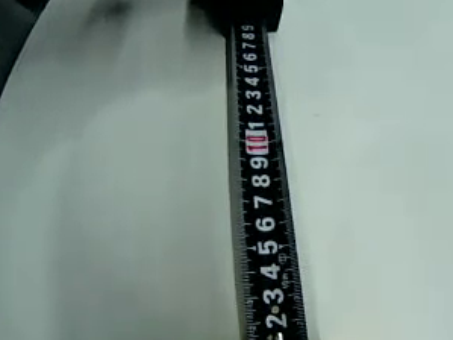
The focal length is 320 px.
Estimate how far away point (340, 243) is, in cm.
14.3
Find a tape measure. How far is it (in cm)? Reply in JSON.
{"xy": [267, 270], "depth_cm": 12.4}
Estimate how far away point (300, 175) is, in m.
0.155
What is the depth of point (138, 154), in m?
0.161
